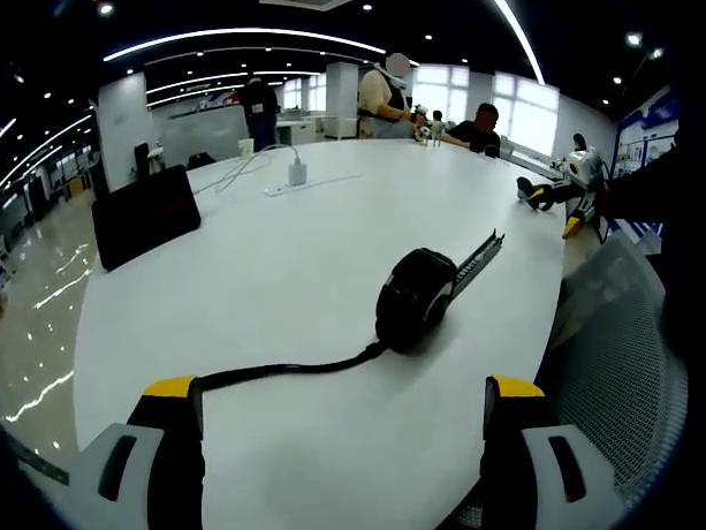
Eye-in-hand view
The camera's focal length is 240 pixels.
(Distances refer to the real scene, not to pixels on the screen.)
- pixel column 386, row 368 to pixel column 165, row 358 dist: 22.8cm
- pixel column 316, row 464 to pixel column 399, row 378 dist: 10.4cm
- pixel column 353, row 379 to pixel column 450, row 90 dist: 612.3cm
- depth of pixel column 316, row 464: 13.2cm
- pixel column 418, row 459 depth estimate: 13.7cm
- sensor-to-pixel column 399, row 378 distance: 19.8cm
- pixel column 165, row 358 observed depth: 18.5cm
